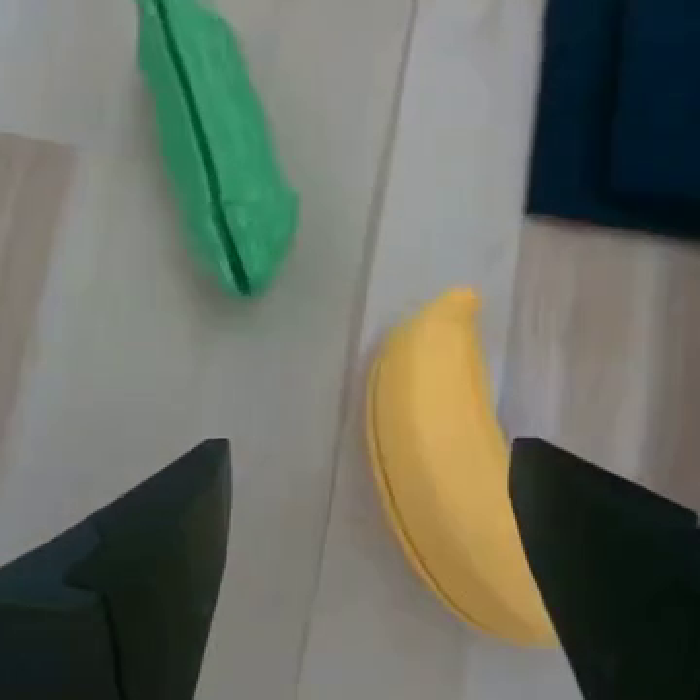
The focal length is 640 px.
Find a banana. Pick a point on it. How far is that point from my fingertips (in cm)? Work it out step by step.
Where the fingertips would meet: pixel (375, 462), depth ~ 10.9 cm
Banana: pixel (438, 450), depth ~ 15.4 cm
Forward = object depth - fingertip depth = 15.4 - 10.9 = 4.5 cm
Right of the fingertips ~ 2.0 cm
Down from the fingertips ~ 0.5 cm
Distance = sqrt(forward**2 + right**2 + down**2) = sqrt(4.5**2 + 2.0**2 + 0.5**2) = 4.9 cm
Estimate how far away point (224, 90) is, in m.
0.173
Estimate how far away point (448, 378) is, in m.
0.160
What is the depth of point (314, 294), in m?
0.191
